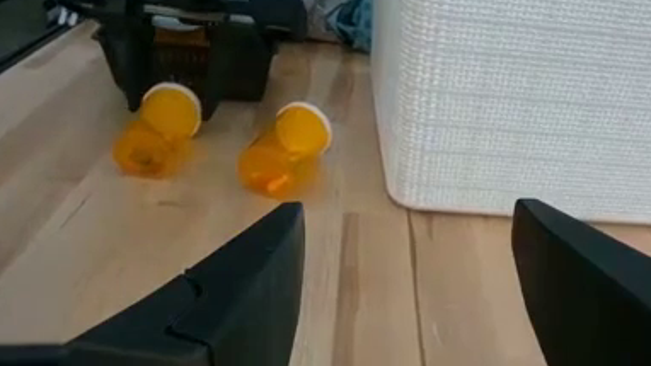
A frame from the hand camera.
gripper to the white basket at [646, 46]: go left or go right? Right
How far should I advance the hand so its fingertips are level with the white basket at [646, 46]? ~222 millimeters
